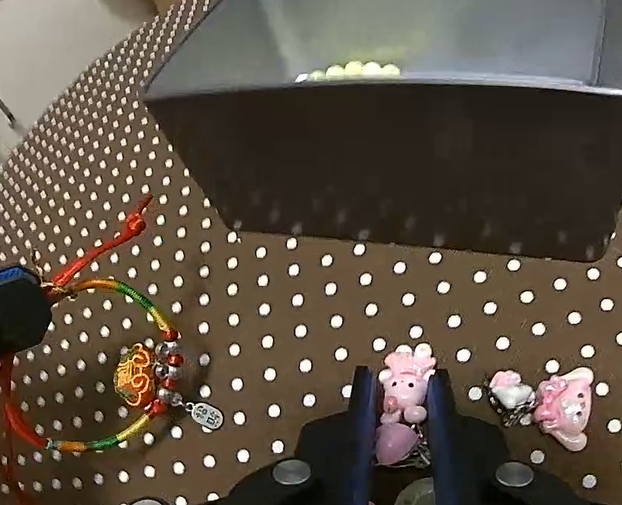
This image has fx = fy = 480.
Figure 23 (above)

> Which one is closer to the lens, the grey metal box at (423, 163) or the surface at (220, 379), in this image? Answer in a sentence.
Out of the grey metal box at (423, 163) and the surface at (220, 379), closest to the camera is the grey metal box at (423, 163).
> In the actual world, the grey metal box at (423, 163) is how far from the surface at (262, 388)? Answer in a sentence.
The segment joining the grey metal box at (423, 163) and the surface at (262, 388) has a length of 8.4 cm.
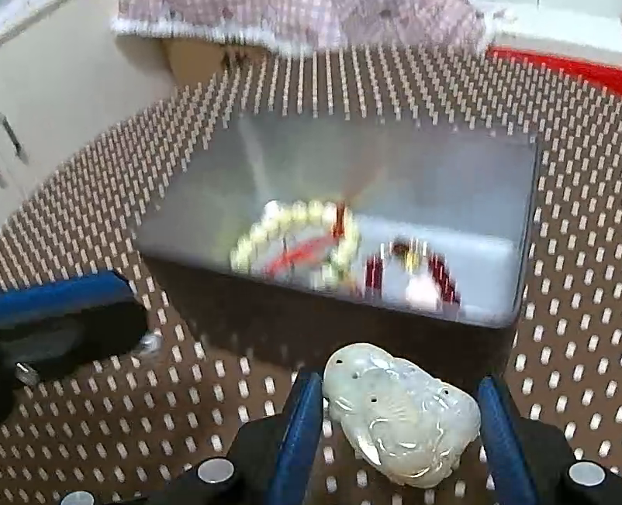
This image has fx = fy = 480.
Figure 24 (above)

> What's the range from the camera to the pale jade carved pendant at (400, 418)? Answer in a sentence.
The distance from the camera to the pale jade carved pendant at (400, 418) comes out to 10.8 cm.
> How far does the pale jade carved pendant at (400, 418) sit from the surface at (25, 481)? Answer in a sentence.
A string stretched from the surface at (25, 481) to the pale jade carved pendant at (400, 418) would measure 20.0 cm.
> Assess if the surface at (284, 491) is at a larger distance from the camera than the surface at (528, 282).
Nope.
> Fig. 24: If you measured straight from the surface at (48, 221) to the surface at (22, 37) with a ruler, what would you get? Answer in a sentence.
The 3D distance between the surface at (48, 221) and the surface at (22, 37) comes to 70.6 cm.
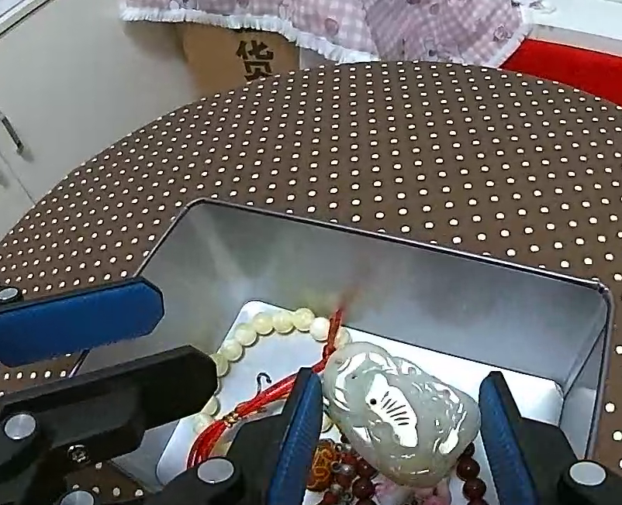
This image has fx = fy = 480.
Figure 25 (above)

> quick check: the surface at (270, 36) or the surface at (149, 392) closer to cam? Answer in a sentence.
Of the surface at (149, 392) and the surface at (270, 36), the one nearer the lens is the surface at (149, 392).
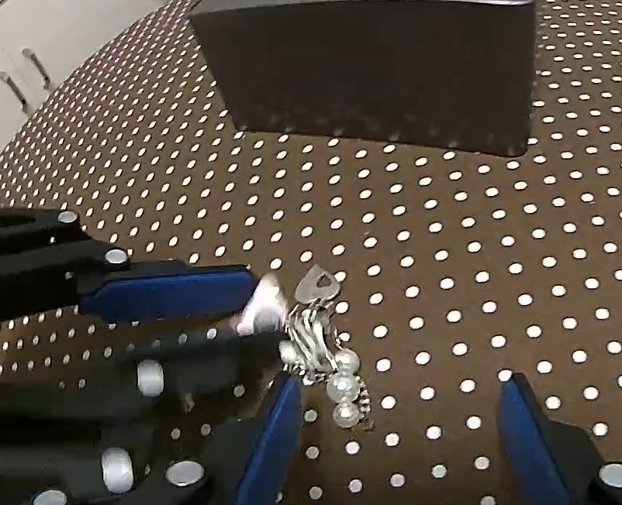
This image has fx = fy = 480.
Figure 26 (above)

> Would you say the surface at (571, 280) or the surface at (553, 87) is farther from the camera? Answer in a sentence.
When the surface at (571, 280) and the surface at (553, 87) are compared by camera distance, the farther is the surface at (553, 87).
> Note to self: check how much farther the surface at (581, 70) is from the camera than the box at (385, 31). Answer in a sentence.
Measured from the camera, the surface at (581, 70) sits behind the box at (385, 31) by 4.5 cm.
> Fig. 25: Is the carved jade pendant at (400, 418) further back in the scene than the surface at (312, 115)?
Nope.
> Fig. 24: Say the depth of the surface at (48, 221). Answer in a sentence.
The range from the camera to the surface at (48, 221) is 32.6 cm.
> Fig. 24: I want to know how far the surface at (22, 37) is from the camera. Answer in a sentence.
By my estimate, the surface at (22, 37) is 75.9 cm from the camera.
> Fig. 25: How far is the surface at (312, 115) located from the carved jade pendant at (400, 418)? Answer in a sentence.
The direct distance between the surface at (312, 115) and the carved jade pendant at (400, 418) works out to 24.3 cm.
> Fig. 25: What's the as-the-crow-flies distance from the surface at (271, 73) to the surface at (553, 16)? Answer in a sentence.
Between the surface at (271, 73) and the surface at (553, 16), the distance is 72.0 cm.
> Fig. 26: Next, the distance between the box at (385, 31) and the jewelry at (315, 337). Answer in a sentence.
Going straight from the box at (385, 31) to the jewelry at (315, 337) covers 10.7 cm.
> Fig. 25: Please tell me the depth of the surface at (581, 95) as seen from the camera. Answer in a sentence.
The distance between the lens and the surface at (581, 95) is 27.2 cm.
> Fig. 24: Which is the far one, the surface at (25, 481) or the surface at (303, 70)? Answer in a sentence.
Depth comparison of the surface at (25, 481) and the surface at (303, 70): the farther is the surface at (303, 70).
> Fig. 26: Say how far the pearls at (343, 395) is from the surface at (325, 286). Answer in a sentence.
The vector from the pearls at (343, 395) to the surface at (325, 286) has a length of 4.2 cm.
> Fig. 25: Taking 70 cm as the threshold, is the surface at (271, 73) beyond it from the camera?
Yep.
